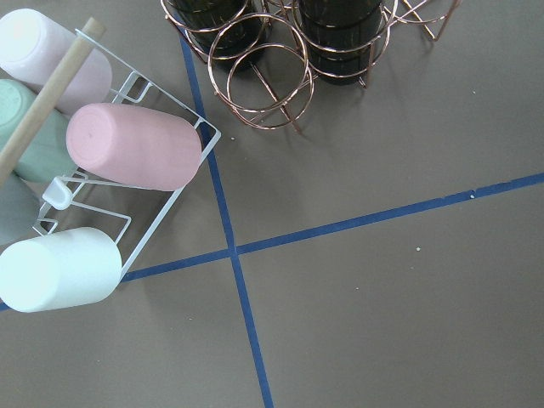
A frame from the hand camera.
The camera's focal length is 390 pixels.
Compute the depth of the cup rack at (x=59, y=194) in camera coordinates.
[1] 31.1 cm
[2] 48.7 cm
1

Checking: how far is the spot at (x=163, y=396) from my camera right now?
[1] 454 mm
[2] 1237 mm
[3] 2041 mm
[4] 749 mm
1

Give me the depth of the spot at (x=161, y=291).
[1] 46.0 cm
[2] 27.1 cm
1

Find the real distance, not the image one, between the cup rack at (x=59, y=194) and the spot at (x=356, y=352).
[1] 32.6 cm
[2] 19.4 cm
1

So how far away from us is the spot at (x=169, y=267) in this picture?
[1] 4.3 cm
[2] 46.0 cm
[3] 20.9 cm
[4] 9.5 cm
2

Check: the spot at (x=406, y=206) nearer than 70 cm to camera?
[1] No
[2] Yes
2

